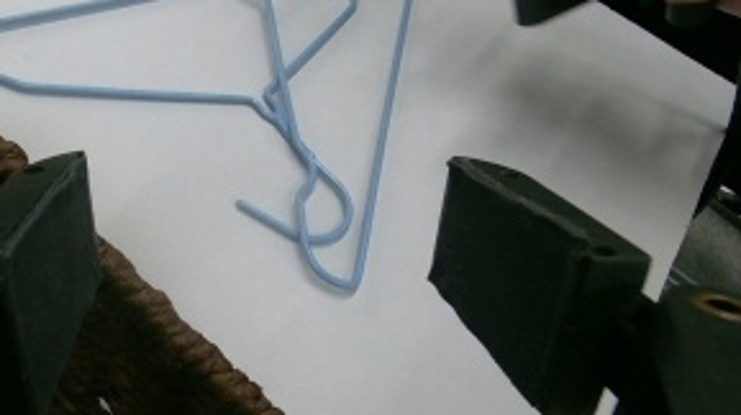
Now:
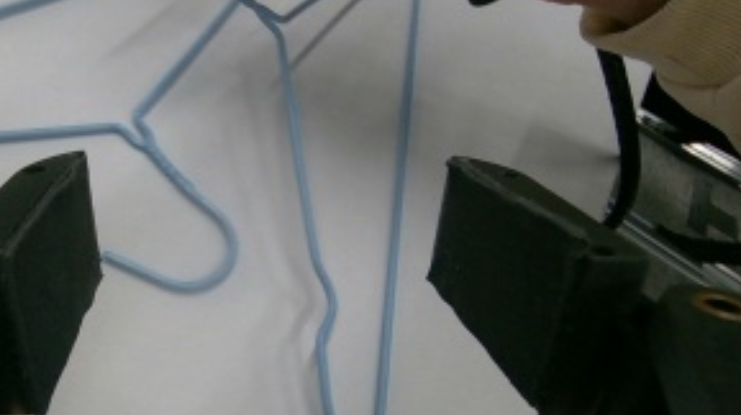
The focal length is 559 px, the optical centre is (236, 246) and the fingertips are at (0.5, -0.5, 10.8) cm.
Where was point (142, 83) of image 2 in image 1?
[272, 66]
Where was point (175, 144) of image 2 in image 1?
[301, 120]
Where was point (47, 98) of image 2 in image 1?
[191, 69]
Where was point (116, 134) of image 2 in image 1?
[249, 106]
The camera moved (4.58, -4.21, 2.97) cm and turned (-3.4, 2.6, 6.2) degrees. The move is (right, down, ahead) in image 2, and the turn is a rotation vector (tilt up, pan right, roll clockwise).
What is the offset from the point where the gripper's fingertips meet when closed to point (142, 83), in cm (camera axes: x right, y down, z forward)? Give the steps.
In image 1: (272, 66)
Lens distortion: small
Without the rotation = (272, 66) rotated by (3.4, -2.6, -6.2) degrees = (225, 27)
Shift in x = 225 - 142 = 83 px
Pixels from centre = 225 - 236 = -11 px
Depth = (focal length × move right - pixels from centre × move ahead) / shift = (559 × 4.58 - (-11) × 2.97) / 83 = (2560.22 - (-32.67)) / 83 = 2592.89 / 83 = 31.2 cm
Right of the camera = (x - centre x) × depth / focal length = (142 - 236) × 31.2 / 559 = -5.2 cm
Down from the camera = (y - centre y) × depth / focal length = (83 - 246) × 31.2 / 559 = -9.1 cm
Offset = (right, down, depth) - fingertips = (-5.2, -9.1, 31.2) - (0.5, -0.5, 10.8) = (-5.7, -8.6, 20.4) cm
Between the fingers? no
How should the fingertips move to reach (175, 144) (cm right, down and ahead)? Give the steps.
In image 1: (301, 120)
Lens distortion: small
Without the rotation = (301, 120) rotated by (3.4, -2.6, -6.2) degrees = (260, 80)
Shift in x = 260 - 175 = 85 px
Pixels from centre = 260 - 236 = 24 px
Depth = (focal length × move right - pixels from centre × move ahead) / shift = (559 × 4.58 - 24 × 2.97) / 85 = (2560.22 - 71.28) / 85 = 2488.94 / 85 = 29.3 cm
Right of the camera = (x - centre x) × depth / focal length = (175 - 236) × 29.3 / 559 = -3.2 cm
Down from the camera = (y - centre y) × depth / focal length = (144 - 246) × 29.3 / 559 = -5.3 cm
Offset = (right, down, depth) - fingertips = (-3.2, -5.3, 29.3) - (0.5, -0.5, 10.8) = (-3.7, -4.8, 18.5) cm
Between the fingers? no
